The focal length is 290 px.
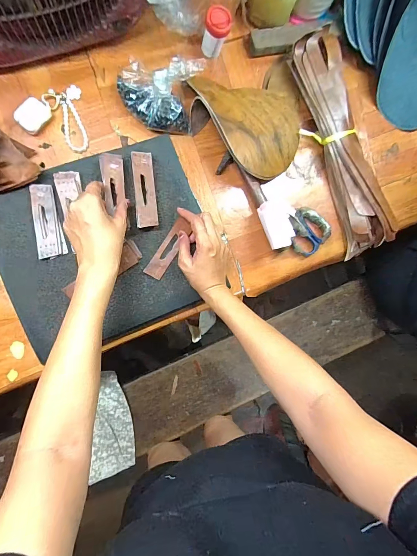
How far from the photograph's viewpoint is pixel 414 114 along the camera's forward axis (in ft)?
2.037

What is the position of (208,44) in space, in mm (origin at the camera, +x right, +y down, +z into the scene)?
(0, -415, 521)

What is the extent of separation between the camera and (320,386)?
0.341m

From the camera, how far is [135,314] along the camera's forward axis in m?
0.493

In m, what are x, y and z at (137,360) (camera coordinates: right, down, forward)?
(-0.311, 0.362, 1.283)

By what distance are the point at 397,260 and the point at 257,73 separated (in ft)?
1.891

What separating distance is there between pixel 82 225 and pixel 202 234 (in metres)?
0.170

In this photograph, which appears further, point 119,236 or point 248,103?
point 248,103

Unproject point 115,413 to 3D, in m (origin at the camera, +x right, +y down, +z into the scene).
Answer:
(-0.242, 0.353, 0.761)

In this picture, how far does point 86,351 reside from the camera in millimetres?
351

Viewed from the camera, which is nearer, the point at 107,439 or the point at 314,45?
the point at 314,45

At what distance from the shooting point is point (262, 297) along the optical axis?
131.8 centimetres

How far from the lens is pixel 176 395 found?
0.801 m

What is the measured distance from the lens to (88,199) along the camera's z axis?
0.382 m

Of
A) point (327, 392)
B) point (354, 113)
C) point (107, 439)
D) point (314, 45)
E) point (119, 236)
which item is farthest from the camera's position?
point (107, 439)

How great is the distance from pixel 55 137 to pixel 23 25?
5.66 inches

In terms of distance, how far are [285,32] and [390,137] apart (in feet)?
0.972

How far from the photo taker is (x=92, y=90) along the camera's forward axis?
1.668 feet

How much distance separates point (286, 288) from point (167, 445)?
0.772 metres

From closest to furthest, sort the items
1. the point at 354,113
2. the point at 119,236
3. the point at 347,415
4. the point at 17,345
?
the point at 347,415, the point at 119,236, the point at 17,345, the point at 354,113

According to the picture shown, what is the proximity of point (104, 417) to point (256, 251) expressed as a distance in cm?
58.4

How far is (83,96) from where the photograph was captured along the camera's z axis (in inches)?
19.88

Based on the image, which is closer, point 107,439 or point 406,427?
point 107,439
